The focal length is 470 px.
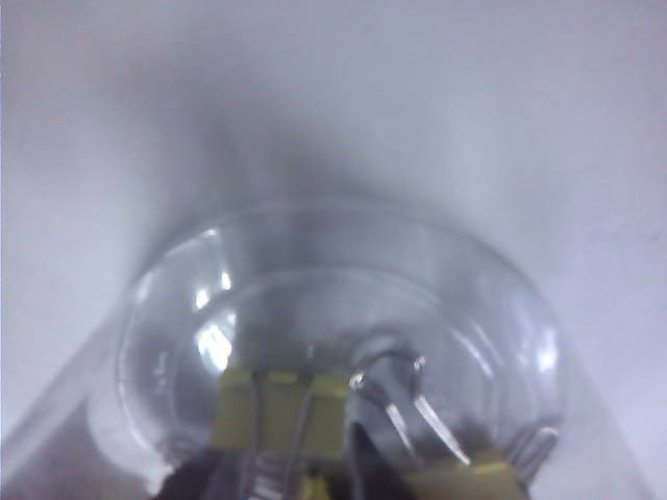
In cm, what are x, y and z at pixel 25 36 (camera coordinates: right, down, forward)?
(-4.5, -3.1, 6.7)

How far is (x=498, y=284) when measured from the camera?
8.1cm

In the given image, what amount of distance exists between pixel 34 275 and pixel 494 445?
0.095 metres

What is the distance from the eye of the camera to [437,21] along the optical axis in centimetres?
6.2

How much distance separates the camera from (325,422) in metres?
0.094

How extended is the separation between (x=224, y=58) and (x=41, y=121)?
0.032 meters

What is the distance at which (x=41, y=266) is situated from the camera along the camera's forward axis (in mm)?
86

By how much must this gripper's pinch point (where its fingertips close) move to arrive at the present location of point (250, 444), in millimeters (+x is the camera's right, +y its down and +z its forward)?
(-9, 1, 0)

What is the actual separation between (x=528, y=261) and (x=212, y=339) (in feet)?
0.197

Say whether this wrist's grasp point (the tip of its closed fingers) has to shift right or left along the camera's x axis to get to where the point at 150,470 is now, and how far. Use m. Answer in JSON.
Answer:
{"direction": "left", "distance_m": 0.035}

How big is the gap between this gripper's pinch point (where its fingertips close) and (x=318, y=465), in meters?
0.007

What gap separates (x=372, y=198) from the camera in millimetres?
75

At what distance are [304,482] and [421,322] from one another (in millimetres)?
44

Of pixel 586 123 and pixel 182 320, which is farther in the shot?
pixel 182 320

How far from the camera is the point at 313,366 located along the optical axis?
0.093 metres

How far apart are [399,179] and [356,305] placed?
0.084ft

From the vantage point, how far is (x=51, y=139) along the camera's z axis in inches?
2.94

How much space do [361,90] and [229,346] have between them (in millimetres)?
55

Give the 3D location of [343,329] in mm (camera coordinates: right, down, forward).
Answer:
(0, 15, 89)

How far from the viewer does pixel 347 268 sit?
83 mm

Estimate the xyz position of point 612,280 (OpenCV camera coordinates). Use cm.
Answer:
(4.5, 0.5, 7.9)

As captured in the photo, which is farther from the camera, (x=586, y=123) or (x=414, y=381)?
(x=414, y=381)

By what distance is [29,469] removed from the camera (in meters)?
0.114
